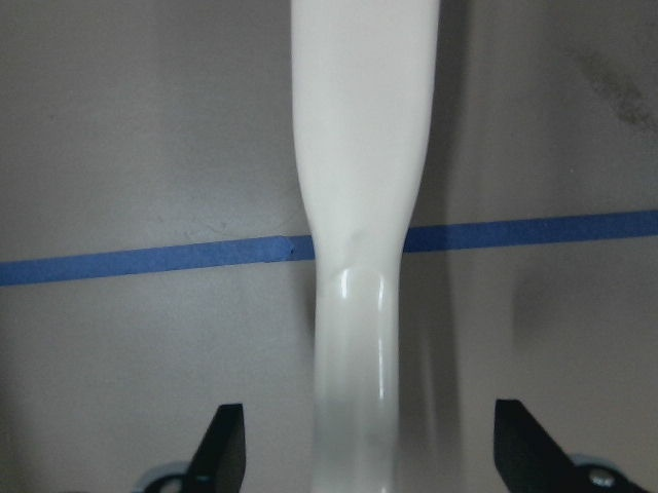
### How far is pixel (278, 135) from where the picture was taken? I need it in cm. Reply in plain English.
From the viewpoint of this photo, pixel (278, 135) is 18.0 centimetres away.

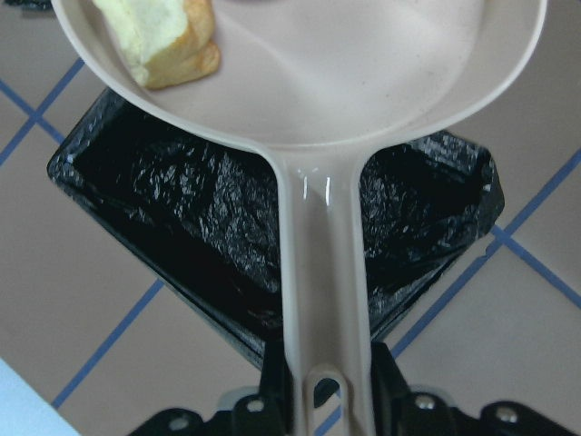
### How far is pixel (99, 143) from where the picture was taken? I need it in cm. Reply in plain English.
From the viewpoint of this photo, pixel (99, 143) is 36.5 centimetres away.

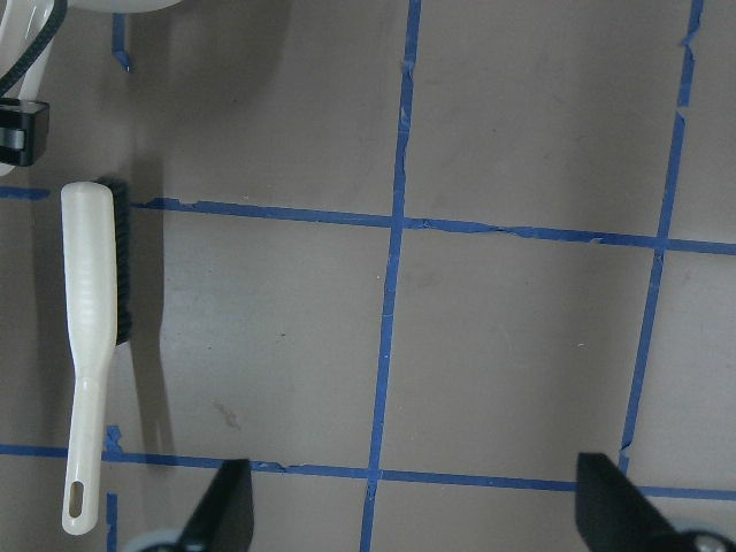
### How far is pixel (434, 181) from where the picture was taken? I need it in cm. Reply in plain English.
From the viewpoint of this photo, pixel (434, 181) is 46.7 centimetres away.

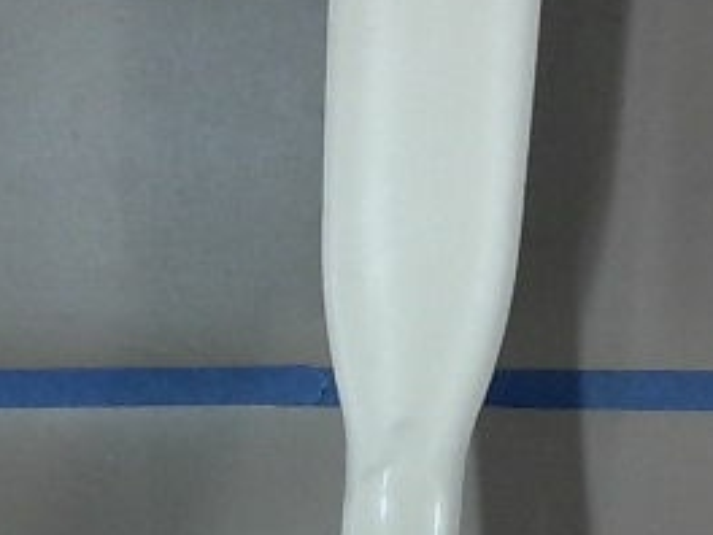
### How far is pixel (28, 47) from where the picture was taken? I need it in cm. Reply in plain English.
From the viewpoint of this photo, pixel (28, 47) is 28.9 centimetres away.

